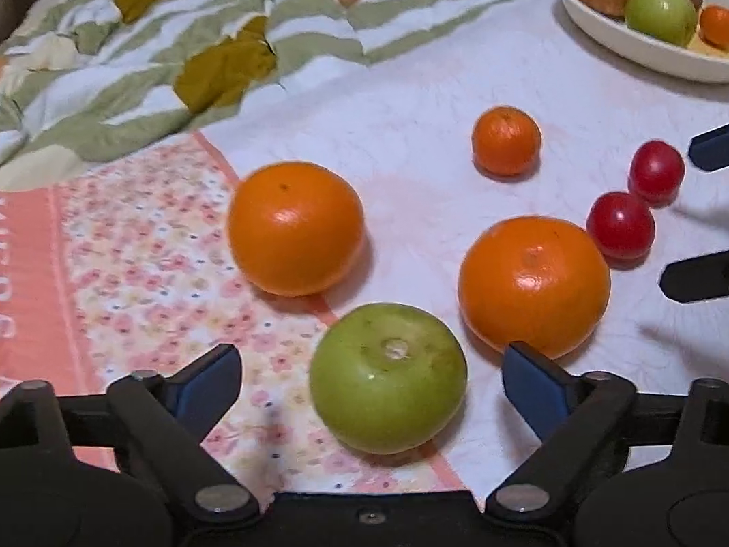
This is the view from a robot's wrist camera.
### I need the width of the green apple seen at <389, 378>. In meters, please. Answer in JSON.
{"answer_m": 0.051}

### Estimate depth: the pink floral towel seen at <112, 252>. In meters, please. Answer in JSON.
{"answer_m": 0.247}

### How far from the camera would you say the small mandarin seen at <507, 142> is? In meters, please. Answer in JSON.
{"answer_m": 0.243}

